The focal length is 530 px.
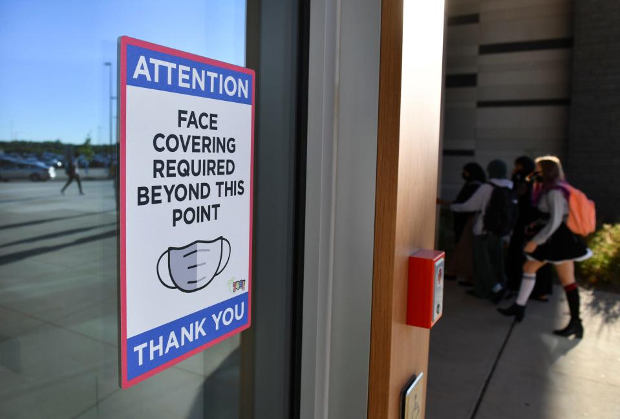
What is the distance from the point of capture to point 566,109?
10836 millimetres

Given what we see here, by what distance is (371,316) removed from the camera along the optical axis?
5.16 feet

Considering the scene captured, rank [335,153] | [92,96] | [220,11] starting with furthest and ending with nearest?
[335,153], [220,11], [92,96]

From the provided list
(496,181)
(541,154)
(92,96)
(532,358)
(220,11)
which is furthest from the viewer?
(541,154)

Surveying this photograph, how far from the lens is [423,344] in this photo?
6.28ft

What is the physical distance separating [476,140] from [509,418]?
8.68 meters

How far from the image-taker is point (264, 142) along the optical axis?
1.50m

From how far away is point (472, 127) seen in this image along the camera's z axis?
11.8 m

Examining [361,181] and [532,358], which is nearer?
[361,181]

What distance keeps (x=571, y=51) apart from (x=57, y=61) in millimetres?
11682

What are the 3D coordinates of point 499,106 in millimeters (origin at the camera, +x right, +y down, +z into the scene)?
(4058, -2209, 11438)

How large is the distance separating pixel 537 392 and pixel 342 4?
3.85m

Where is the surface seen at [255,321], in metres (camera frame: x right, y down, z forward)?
(-0.16, 0.33, 1.57)

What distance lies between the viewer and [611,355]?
5.08 metres

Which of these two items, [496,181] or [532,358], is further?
[496,181]

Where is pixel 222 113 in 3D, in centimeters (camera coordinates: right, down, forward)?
(-21, -23, 130)

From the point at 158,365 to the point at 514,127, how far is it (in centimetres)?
1127

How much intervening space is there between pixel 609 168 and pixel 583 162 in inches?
18.3

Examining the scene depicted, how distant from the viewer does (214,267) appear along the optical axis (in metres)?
1.33

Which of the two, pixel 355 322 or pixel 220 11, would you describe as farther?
pixel 355 322

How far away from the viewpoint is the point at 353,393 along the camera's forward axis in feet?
5.38

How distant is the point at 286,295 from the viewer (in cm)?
164

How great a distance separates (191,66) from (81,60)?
25cm
